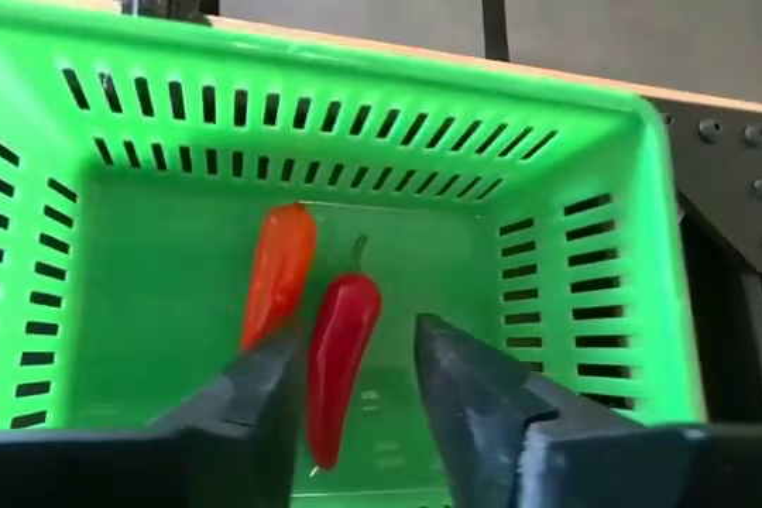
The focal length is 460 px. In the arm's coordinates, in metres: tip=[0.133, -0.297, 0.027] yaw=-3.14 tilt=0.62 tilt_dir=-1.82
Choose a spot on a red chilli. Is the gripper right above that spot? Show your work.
Red chilli: at (337, 360)
Where the gripper would land: (351, 337)
Gap right in the picture: about -0.004 m
Gap up in the picture: about -0.006 m
Picture right, in the arm's axes = (cos(yaw), sin(yaw)) = (cos(-3.14), sin(-3.14)) = (-1.000, -0.002)
Picture up, in the arm's axes = (-sin(yaw), cos(yaw)) = (0.002, -1.000)
Move = gap right * picture right + gap up * picture up = -0.004 * (-1.000, -0.002) + (-0.006) * (0.002, -1.000) = (0.004, 0.006) m
Target = tip + move = (0.133, -0.297) + (0.004, 0.006) = (0.137, -0.291) m
Distance to move = sqrt(0.004^2 + 0.006^2) = 0.007 m
Lined up (within 0.02 m)? 0.007 < 0.02, so yes
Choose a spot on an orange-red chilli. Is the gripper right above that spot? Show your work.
Orange-red chilli: at (277, 275)
Where the gripper would land: (351, 337)
Gap right in the picture: about -0.021 m
Gap up in the picture: about 0.015 m
Picture right, in the arm's axes = (cos(yaw), sin(yaw)) = (cos(-3.14), sin(-3.14)) = (-1.000, -0.002)
Picture up, in the arm's axes = (-sin(yaw), cos(yaw)) = (0.002, -1.000)
Move = gap right * picture right + gap up * picture up = -0.021 * (-1.000, -0.002) + 0.015 * (0.002, -1.000) = (0.021, -0.015) m
Target = tip + move = (0.133, -0.297) + (0.021, -0.015) = (0.154, -0.312) m
Distance to move = sqrt(0.021^2 + (-0.015)^2) = 0.026 m
Lined up (within 0.02 m)? 0.026 >= 0.02, so no
